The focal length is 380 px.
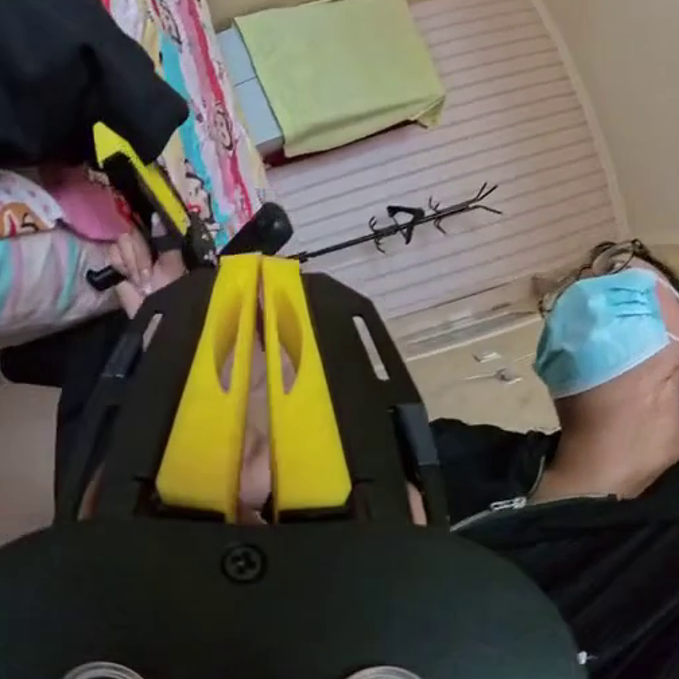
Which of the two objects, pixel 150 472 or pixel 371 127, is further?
pixel 371 127

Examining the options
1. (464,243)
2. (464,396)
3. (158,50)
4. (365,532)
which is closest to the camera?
(365,532)

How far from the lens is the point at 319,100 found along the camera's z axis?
2025mm

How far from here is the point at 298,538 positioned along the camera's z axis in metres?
0.056

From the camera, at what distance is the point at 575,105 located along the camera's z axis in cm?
244.3

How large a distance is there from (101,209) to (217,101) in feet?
2.907

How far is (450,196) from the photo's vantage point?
8.636ft

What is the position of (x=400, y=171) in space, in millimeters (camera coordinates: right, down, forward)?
(479, -1178, 2573)

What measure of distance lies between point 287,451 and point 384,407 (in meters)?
0.023

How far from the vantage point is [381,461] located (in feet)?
0.244

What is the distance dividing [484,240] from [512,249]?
10.07 inches

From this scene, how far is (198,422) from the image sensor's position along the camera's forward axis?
0.073 m

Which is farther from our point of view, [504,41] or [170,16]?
[504,41]

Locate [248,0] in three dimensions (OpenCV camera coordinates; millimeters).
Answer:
(-470, -2085, 1697)

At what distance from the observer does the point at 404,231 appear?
2.468m

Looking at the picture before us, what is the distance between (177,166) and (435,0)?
2935mm

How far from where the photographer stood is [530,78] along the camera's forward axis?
7.830 feet

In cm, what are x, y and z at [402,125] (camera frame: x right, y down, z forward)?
(50.6, -148.7, 244.8)

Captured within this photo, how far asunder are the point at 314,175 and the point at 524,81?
1873 mm

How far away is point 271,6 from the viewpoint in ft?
5.982

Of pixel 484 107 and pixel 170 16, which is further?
pixel 484 107

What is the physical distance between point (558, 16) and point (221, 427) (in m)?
3.694

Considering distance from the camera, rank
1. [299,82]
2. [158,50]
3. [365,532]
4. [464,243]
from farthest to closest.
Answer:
1. [464,243]
2. [299,82]
3. [158,50]
4. [365,532]
